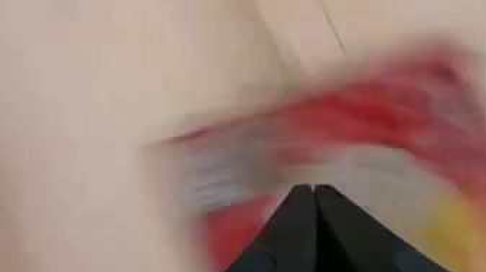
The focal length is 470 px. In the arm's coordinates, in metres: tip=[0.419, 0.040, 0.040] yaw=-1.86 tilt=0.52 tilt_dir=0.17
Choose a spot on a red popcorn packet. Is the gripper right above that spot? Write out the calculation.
Red popcorn packet: at (384, 136)
Where the gripper would land: (339, 192)
Gap right in the picture ≈ 0.015 m
Gap up in the picture ≈ 0.018 m
Picture right, in the arm's axes = (cos(yaw), sin(yaw)) = (cos(-1.86), sin(-1.86)) = (-0.285, -0.958)
Picture up, in the arm's axes = (-sin(yaw), cos(yaw)) = (0.958, -0.285)
Move = gap right · picture right + gap up · picture up = 0.015 · (-0.285, -0.958) + 0.018 · (0.958, -0.285) = (0.013, -0.019) m
Target = tip + move = (0.419, 0.040) + (0.013, -0.019) = (0.432, 0.021) m
Length of the move = √(0.013² + (-0.019)²) = 0.023 m
Lined up (within 0.02 m)? 0.023 ≥ 0.02, so no
